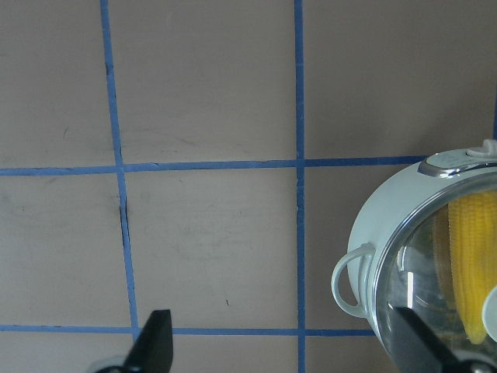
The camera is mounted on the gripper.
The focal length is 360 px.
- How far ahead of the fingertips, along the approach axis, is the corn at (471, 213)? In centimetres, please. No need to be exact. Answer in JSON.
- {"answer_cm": 21}
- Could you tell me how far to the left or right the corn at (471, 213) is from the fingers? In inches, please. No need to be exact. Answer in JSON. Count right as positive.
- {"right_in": 9}
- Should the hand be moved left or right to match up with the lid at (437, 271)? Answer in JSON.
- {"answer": "right"}
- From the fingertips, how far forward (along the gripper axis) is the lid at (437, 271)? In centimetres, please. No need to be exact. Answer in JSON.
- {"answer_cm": 27}
